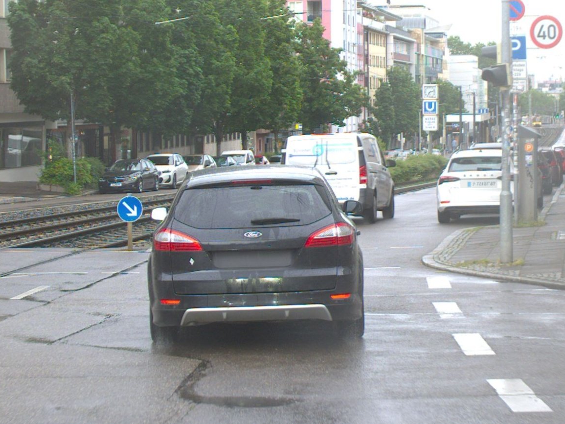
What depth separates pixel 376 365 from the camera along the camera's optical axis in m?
13.0

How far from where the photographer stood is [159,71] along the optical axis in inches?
3047

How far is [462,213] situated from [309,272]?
20.2 metres

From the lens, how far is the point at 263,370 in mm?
12466

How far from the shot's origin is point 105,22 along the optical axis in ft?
229

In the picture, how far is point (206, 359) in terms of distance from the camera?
1318 cm

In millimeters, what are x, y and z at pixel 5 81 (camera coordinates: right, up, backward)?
(-10385, 4864, -62644)

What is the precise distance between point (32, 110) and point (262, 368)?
215ft

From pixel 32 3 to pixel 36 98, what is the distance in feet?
13.4

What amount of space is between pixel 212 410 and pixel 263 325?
2.36 metres

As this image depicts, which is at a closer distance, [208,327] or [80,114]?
[208,327]

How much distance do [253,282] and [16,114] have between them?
209 ft

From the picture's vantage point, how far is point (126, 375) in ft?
40.3

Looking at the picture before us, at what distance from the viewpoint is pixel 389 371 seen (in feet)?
41.2

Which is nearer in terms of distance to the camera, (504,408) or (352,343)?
(504,408)

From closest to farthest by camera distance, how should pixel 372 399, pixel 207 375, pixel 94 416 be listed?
pixel 94 416
pixel 372 399
pixel 207 375

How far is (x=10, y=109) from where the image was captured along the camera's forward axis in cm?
7334

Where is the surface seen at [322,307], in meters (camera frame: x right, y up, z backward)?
(0.31, -0.74, -13.12)

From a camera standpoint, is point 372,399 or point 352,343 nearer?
point 372,399

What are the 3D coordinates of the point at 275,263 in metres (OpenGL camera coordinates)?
(-0.06, -0.39, -12.97)

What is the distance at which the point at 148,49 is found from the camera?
236 feet

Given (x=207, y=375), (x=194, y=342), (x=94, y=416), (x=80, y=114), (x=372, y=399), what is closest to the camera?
(x=94, y=416)

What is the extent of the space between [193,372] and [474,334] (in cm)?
309
